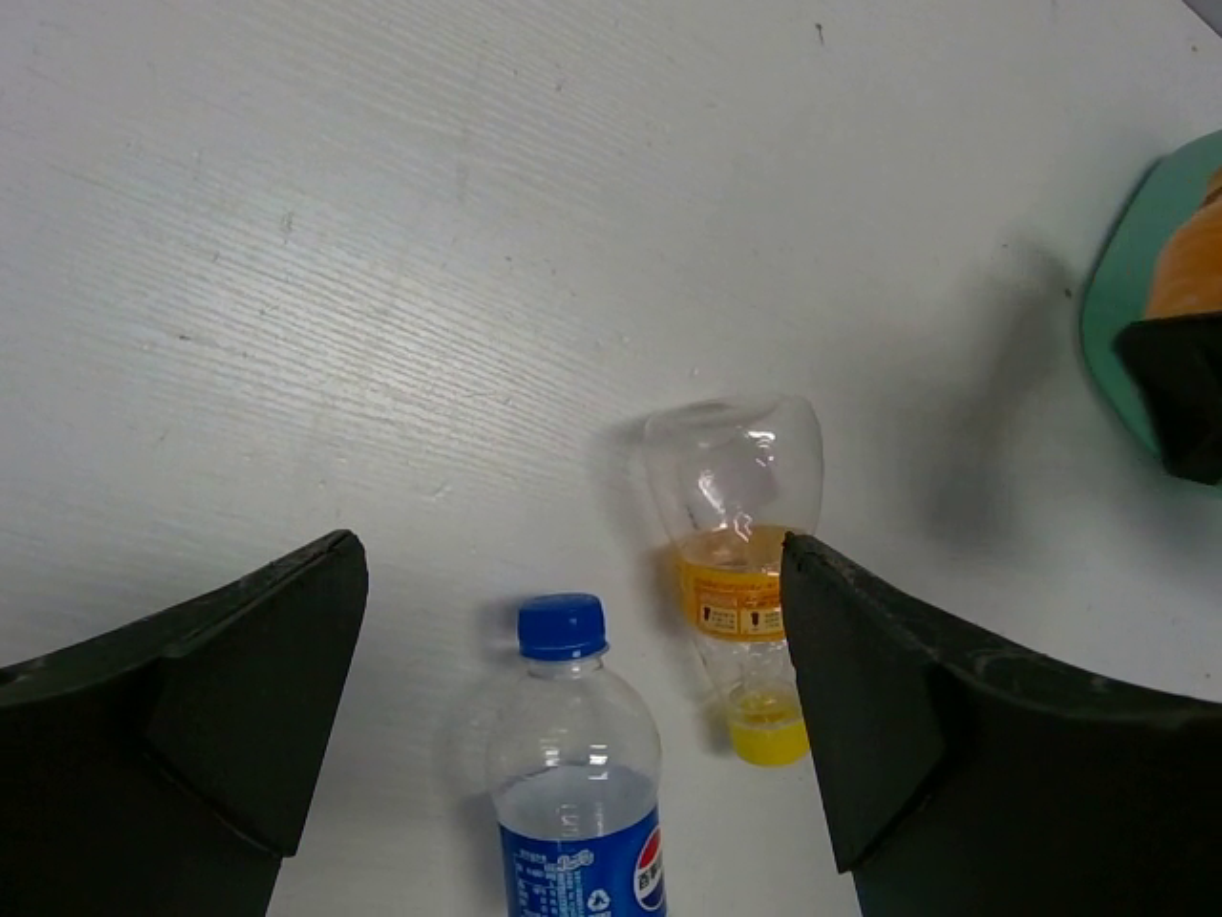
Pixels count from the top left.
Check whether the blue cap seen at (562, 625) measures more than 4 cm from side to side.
No.
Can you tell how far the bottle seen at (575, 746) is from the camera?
Approximately 25 cm.
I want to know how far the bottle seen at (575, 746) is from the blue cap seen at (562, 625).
Roughly 4 cm in a straight line.
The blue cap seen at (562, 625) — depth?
25 cm, roughly.
